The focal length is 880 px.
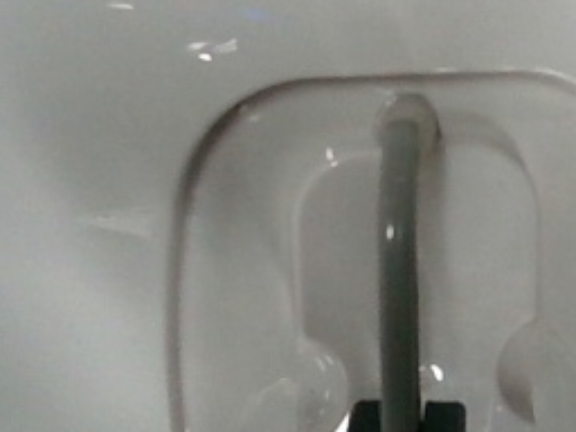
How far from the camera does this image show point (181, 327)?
0.242 meters

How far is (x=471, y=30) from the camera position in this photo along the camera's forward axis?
0.717ft

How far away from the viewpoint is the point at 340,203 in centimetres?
22.9

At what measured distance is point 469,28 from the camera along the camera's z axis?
0.218 m

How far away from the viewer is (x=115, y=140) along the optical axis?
0.233 metres

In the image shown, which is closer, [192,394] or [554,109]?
[554,109]

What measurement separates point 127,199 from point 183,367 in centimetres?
4.7

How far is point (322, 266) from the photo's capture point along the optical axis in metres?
0.231

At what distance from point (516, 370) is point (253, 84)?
0.352ft

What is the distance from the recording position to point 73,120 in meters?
0.232

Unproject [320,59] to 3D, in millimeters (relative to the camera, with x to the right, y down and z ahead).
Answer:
(9, -40, 226)

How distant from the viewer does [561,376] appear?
0.796ft

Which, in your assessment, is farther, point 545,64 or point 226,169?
point 226,169

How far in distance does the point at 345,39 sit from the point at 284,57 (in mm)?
16

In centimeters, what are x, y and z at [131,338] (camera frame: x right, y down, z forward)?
(-3.9, 3.1, 23.9)

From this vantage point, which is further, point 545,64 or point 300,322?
point 300,322

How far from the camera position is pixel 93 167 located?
234mm

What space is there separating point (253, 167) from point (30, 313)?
2.62 inches

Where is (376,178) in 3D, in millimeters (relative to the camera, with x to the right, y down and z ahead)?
(23, -10, 226)

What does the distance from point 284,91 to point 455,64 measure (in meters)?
0.046

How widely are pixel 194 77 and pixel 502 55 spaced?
0.079 metres
